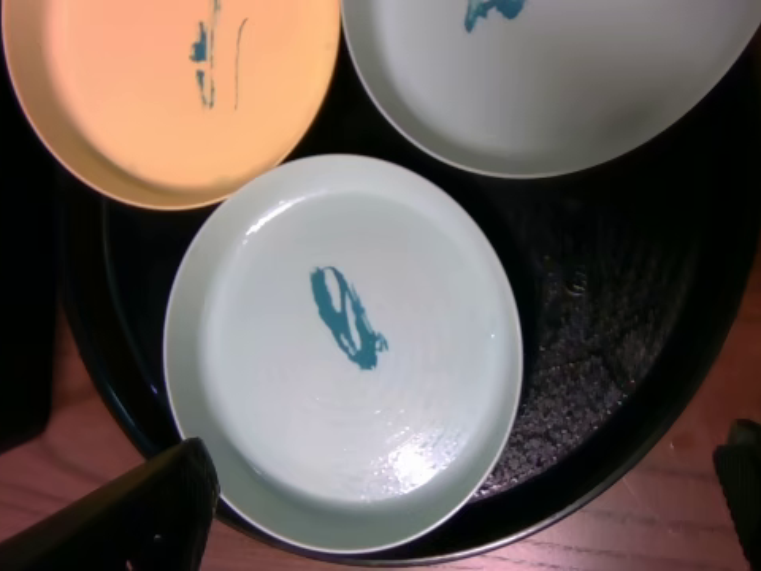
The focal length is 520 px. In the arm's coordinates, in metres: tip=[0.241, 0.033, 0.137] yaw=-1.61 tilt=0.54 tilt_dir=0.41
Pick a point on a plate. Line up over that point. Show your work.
Plate: at (343, 335)
Where the gripper would land: (535, 375)
Offset right in the picture: about -0.098 m
Offset up in the picture: about 0.016 m
Picture right, in the arm's axes = (cos(yaw), sin(yaw)) = (cos(-1.61), sin(-1.61)) = (-0.039, -0.999)
Picture up, in the arm's axes = (-sin(yaw), cos(yaw)) = (0.999, -0.039)
Move = offset right * picture right + offset up * picture up = -0.098 * (-0.039, -0.999) + 0.016 * (0.999, -0.039) = (0.020, 0.097) m
New position = tip + move = (0.241, 0.033) + (0.020, 0.097) = (0.261, 0.130) m
Distance to move = sqrt(0.020^2 + 0.097^2) = 0.099 m
Lined up before moving (within 0.02 m)? 0.099 >= 0.02, so no
